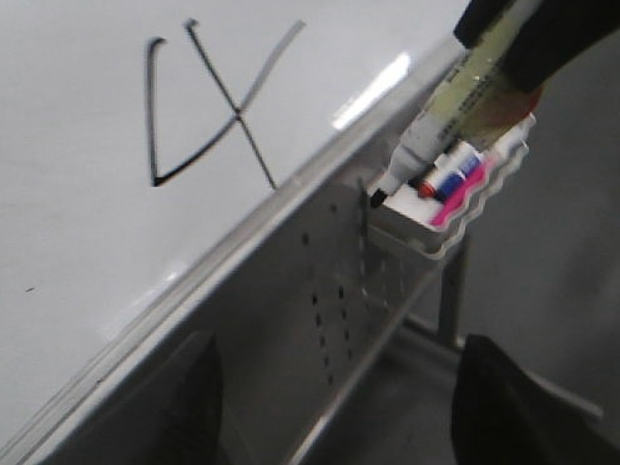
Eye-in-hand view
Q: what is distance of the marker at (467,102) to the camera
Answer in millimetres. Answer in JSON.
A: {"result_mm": 206}
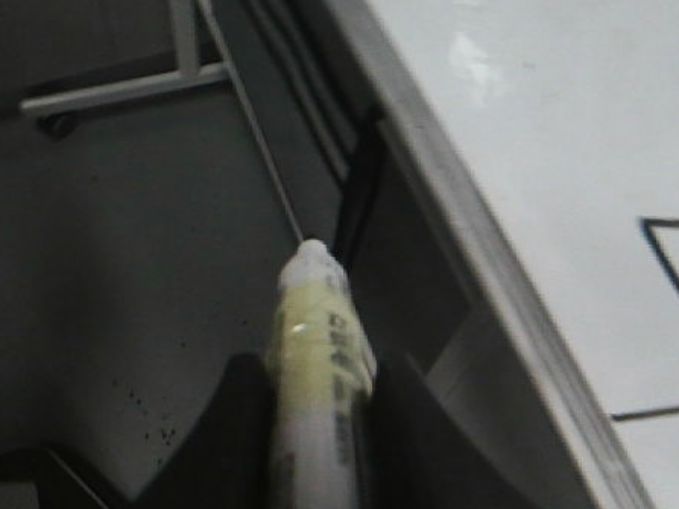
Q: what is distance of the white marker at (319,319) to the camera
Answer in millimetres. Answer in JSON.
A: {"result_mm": 123}
